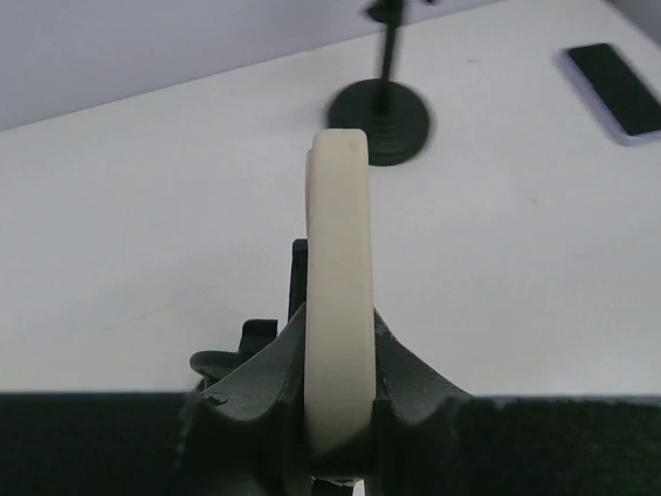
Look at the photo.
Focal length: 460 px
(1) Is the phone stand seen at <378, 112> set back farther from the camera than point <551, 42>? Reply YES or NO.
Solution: NO.
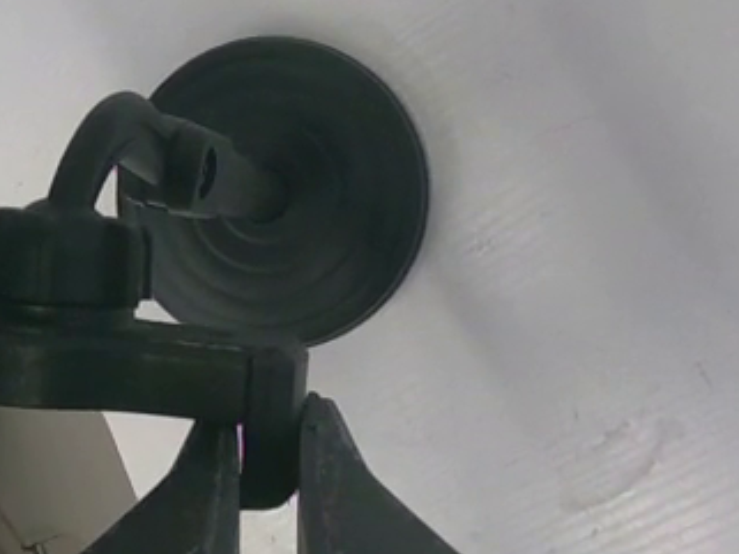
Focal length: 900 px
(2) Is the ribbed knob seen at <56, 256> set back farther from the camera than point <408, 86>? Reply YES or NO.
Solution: NO.
